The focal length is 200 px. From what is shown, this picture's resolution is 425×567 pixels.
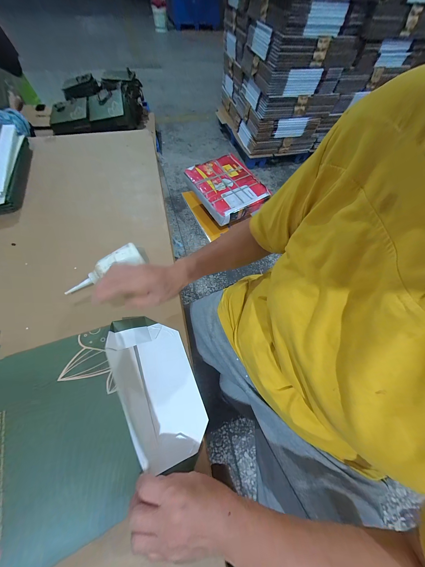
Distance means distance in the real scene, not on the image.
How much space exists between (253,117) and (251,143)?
0.166 metres

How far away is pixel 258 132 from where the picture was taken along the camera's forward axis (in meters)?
1.533

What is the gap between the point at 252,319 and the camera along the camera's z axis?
356 mm

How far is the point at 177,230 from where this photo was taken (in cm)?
140.8

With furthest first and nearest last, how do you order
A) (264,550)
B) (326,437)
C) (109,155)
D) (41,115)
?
(41,115), (109,155), (326,437), (264,550)

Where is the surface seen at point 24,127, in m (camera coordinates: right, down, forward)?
(-1.053, -0.876, 1.114)

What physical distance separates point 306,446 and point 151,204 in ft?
2.287

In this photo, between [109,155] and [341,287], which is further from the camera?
[109,155]

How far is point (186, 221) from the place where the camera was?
1.459 metres

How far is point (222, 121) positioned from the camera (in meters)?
1.993

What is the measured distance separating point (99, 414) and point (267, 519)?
10.31 inches

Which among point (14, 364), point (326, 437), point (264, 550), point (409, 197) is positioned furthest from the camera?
point (14, 364)

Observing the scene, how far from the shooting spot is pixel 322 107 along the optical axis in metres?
1.424

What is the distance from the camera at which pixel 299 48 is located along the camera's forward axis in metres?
1.161

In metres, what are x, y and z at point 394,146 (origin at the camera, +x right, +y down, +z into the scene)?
(0.139, -0.105, 0.152)

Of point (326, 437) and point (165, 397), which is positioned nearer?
point (326, 437)

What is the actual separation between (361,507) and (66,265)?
2.387ft

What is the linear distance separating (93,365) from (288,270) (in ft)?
1.128

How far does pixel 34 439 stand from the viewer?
279 mm

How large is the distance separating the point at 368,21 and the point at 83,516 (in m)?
2.171

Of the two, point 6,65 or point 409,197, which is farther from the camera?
point 6,65

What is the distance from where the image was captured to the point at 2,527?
0.233 meters

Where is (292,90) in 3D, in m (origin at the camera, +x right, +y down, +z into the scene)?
(0.525, -1.268, 1.303)
